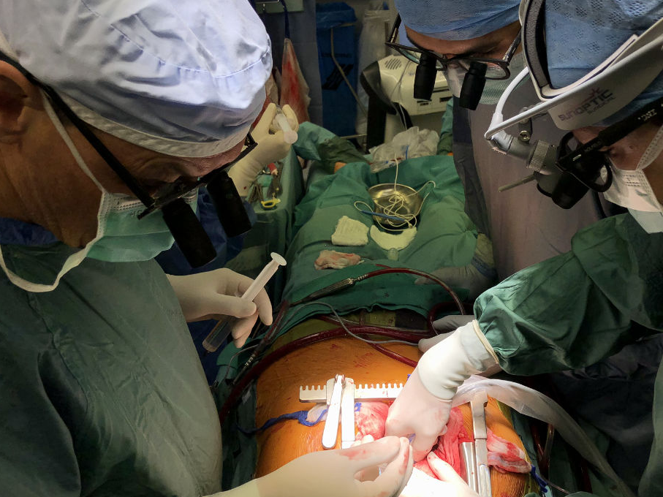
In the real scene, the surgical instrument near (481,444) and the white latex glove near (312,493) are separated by 25.6 centimeters, point to point.
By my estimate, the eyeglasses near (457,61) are 84.0 centimeters from the camera.
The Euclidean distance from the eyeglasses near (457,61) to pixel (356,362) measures 42.5 centimeters.
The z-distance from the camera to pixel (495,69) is 82.7 centimeters.
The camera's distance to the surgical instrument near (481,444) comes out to 84.0 centimeters.
